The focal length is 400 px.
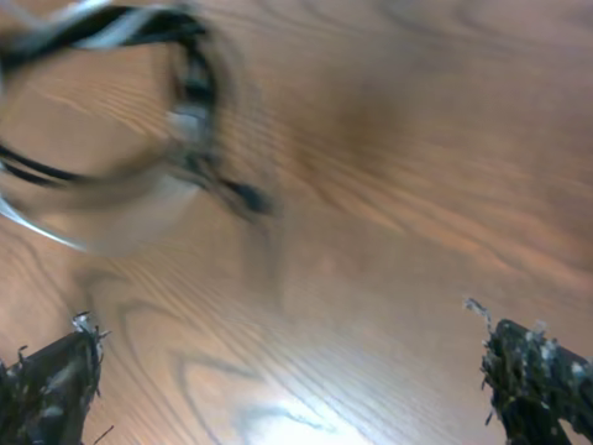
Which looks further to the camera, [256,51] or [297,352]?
[256,51]

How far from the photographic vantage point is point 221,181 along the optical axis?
48.1cm

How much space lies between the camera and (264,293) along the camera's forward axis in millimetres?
406

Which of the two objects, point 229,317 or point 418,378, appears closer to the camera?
point 418,378

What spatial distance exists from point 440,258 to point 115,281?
388 millimetres

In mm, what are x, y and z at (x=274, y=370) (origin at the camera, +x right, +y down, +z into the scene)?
(-21, 138, 375)

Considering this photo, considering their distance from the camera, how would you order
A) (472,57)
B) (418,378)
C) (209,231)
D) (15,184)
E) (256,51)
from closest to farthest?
(418,378)
(472,57)
(209,231)
(256,51)
(15,184)

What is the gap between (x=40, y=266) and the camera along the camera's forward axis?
576mm

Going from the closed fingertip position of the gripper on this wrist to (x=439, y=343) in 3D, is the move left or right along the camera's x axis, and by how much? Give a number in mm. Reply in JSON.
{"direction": "right", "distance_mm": 118}

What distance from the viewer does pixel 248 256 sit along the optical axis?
16.90 inches

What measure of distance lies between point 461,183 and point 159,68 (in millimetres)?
484

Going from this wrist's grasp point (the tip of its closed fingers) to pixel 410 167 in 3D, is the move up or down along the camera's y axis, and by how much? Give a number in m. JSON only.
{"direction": "up", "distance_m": 0.087}

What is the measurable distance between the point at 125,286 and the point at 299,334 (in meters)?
0.246

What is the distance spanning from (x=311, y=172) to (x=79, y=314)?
353mm

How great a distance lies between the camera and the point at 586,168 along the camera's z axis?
0.325 m

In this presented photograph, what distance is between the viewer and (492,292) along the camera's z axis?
323 millimetres

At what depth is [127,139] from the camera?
1.926 feet

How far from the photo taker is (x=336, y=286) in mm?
378

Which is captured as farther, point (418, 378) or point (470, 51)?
point (470, 51)

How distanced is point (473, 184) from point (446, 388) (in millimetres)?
172

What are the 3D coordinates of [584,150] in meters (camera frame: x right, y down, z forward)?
(0.232, -0.058, 0.330)

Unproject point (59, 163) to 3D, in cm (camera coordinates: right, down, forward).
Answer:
(-39.1, -9.7, 64.3)

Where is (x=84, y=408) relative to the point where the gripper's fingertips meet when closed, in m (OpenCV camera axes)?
(-0.045, 0.008, -0.005)

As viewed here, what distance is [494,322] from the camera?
0.315m

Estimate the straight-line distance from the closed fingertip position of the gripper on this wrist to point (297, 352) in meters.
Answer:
0.291

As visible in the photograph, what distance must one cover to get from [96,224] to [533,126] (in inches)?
21.00

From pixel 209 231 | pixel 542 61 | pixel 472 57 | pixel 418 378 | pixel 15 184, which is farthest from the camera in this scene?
pixel 15 184
